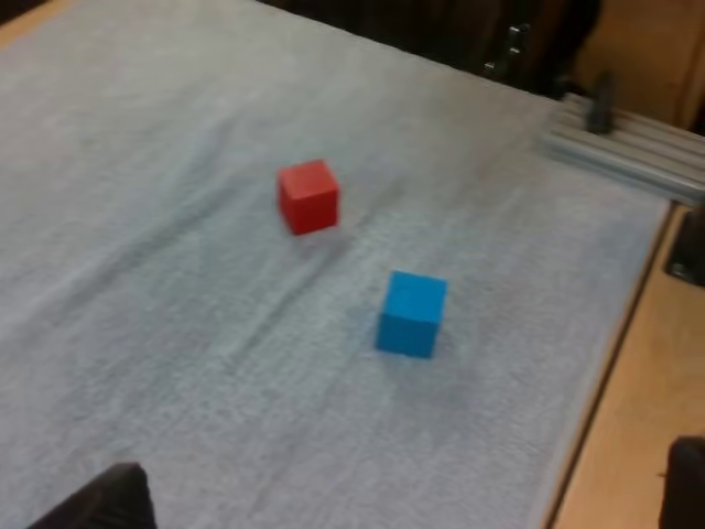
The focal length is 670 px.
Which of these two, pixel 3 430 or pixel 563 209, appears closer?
pixel 3 430

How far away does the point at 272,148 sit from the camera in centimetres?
65.6

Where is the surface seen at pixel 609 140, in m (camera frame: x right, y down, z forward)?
(0.233, -0.130, 0.648)

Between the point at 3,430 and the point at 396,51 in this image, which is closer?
the point at 3,430

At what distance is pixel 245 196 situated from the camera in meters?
0.60

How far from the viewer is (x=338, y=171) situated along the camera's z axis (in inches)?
24.90

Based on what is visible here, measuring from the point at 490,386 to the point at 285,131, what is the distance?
349mm

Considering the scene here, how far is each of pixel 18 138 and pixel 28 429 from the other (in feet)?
1.13

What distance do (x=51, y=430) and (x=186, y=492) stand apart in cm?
10.4

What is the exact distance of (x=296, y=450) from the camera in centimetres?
42.9

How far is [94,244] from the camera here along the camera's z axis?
55.9cm

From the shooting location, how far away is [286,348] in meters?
0.49

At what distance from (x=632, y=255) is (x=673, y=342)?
0.09 metres

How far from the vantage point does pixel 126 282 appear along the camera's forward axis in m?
0.53

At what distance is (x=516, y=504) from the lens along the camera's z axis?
40.5 centimetres

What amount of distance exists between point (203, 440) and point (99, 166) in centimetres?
32.1

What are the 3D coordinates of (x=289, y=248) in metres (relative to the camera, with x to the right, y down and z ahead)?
(-0.064, -0.023, 0.558)

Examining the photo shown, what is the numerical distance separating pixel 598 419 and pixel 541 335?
75mm

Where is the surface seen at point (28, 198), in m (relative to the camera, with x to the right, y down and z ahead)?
(-0.299, -0.069, 0.599)

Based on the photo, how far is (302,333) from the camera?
19.49 inches

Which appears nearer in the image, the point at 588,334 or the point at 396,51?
the point at 588,334
